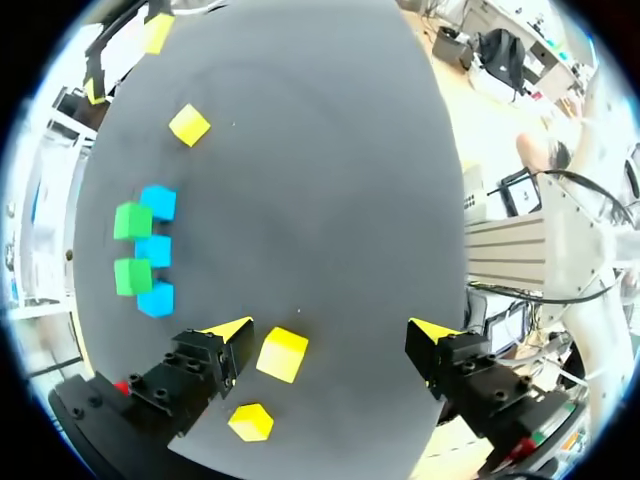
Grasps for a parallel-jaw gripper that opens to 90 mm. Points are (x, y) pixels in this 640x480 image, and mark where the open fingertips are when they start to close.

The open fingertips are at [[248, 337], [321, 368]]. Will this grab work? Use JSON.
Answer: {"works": true}

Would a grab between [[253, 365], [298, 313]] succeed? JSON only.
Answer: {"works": true}

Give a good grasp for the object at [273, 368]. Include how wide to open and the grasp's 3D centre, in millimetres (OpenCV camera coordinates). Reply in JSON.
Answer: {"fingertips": [[257, 336], [315, 360]], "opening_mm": 52, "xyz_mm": [-36, 87, 156]}

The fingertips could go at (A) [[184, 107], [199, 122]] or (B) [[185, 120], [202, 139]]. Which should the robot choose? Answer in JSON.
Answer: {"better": "B", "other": "finger_hits_object"}

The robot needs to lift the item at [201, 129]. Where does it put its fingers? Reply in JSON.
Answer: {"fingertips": [[176, 162], [211, 100]]}

